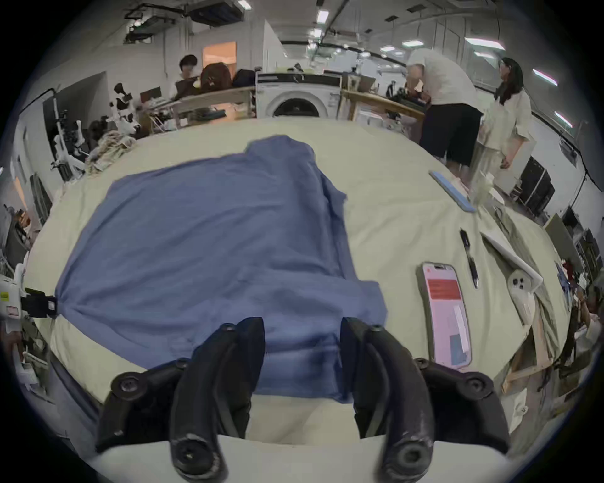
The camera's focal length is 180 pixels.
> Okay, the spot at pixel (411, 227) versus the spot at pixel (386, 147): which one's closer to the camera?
the spot at pixel (411, 227)
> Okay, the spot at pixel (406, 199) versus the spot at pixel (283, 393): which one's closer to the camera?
the spot at pixel (283, 393)
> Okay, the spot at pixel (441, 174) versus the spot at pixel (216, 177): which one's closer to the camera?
the spot at pixel (216, 177)
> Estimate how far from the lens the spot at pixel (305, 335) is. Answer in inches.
5.7 inches
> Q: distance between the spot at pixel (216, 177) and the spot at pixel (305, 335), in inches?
13.2 inches
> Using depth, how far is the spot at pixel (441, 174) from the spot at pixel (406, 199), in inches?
13.0 inches
